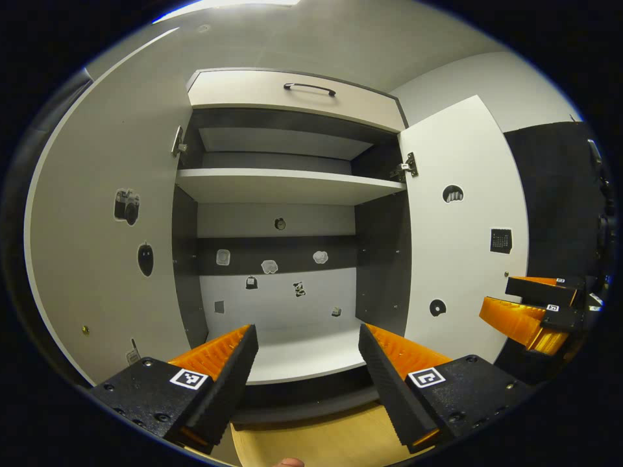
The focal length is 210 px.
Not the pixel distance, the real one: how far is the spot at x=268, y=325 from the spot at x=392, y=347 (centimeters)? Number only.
57.4

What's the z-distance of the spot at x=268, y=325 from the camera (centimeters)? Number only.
58.3

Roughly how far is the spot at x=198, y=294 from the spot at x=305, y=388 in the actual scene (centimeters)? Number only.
39.1

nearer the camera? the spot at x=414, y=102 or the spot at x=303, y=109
spot at x=303, y=109

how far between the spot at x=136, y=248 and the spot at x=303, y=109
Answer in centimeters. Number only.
39.6

